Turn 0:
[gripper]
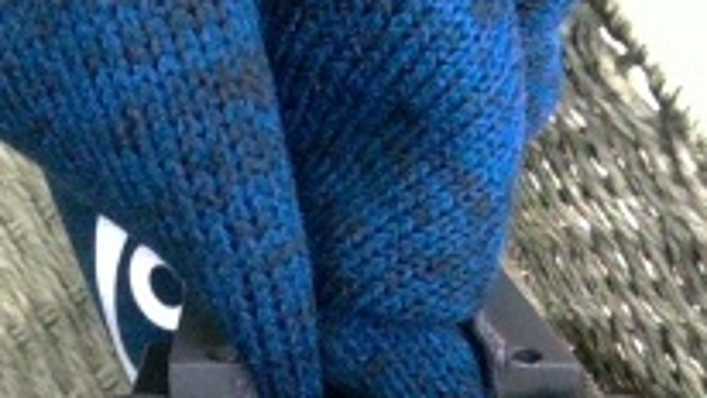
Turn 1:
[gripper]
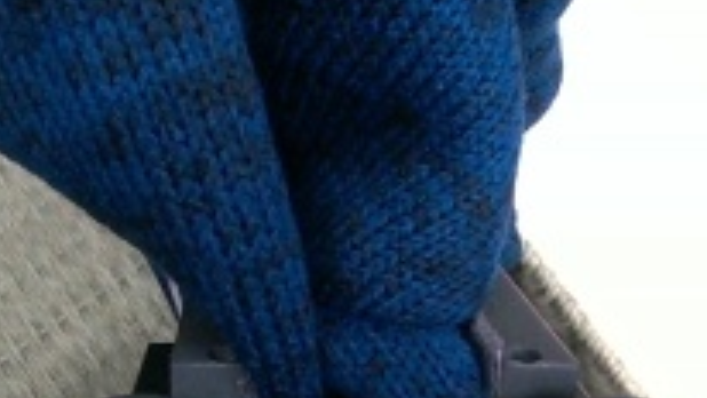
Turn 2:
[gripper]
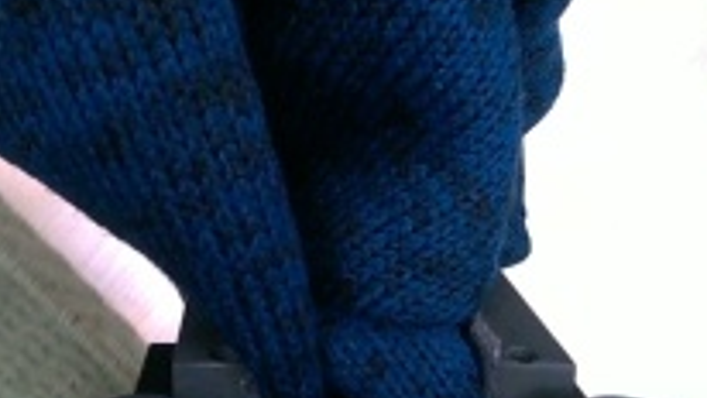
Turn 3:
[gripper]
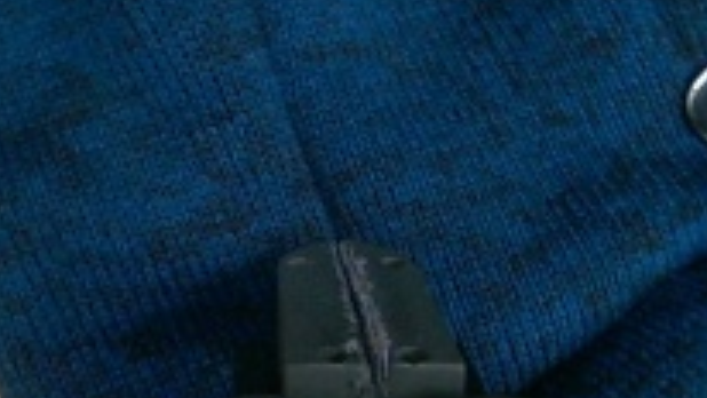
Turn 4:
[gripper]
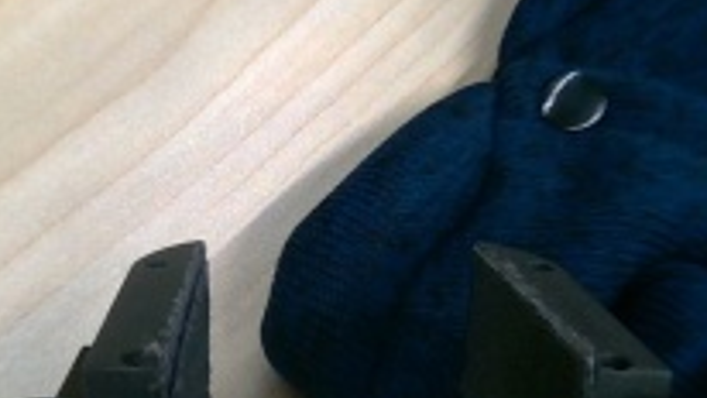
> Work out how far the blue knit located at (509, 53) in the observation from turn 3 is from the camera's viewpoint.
130 mm
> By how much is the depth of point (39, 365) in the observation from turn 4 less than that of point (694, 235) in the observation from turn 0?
30 mm
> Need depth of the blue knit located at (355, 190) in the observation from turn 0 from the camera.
77 mm
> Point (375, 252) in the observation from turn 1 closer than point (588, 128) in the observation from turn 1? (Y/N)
Y
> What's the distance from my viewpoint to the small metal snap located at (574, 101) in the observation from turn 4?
155 mm
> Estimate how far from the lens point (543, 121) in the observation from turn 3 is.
126 mm
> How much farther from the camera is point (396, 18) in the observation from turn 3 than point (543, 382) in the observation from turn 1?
52 mm
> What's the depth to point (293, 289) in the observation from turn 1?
75 mm
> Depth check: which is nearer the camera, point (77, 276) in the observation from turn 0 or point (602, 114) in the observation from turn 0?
point (602, 114) in the observation from turn 0
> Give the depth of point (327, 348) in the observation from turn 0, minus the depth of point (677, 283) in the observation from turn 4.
-44 mm
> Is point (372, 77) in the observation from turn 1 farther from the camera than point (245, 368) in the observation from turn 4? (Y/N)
N
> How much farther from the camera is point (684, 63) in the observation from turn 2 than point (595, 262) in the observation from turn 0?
262 mm
